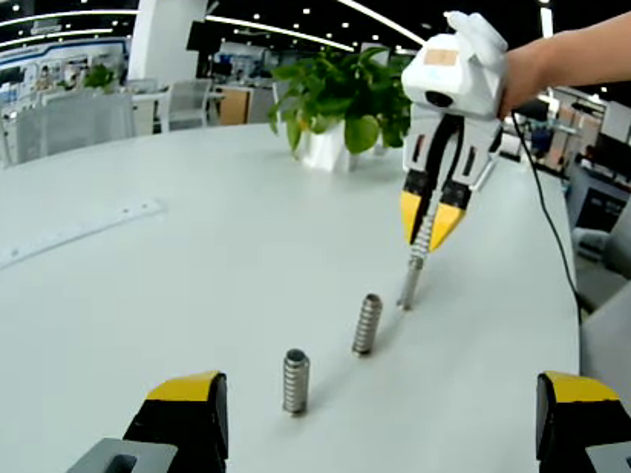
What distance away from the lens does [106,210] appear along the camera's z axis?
0.438m

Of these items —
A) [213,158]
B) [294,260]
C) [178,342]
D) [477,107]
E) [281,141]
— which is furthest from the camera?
[281,141]

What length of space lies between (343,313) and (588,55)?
0.357 meters

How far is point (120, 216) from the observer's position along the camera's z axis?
428mm

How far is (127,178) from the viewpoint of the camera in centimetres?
57.2

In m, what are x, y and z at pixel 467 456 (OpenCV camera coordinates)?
(0.097, 0.153, 0.167)

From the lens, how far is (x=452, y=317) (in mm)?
307

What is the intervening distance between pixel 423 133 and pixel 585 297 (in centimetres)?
119.0

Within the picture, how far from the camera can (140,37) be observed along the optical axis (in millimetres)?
4304

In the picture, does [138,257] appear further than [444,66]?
Yes

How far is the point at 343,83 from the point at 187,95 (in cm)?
268.3

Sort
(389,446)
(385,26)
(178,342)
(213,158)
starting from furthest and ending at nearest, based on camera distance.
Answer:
(385,26) > (213,158) > (178,342) > (389,446)

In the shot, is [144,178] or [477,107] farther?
[144,178]

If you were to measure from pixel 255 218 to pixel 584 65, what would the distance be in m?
0.459

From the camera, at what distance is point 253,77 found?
5.937m

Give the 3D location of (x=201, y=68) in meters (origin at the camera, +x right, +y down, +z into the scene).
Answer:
(-2.108, -2.883, 4.894)

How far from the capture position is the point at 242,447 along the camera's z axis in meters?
0.172

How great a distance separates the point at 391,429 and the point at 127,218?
0.434 metres

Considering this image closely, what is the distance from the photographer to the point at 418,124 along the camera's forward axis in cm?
27.1

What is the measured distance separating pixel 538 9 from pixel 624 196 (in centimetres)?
310.6

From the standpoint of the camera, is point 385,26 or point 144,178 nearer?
point 144,178

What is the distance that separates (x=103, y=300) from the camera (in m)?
0.270

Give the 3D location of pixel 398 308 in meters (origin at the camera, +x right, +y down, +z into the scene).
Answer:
(0.084, 0.074, 0.318)
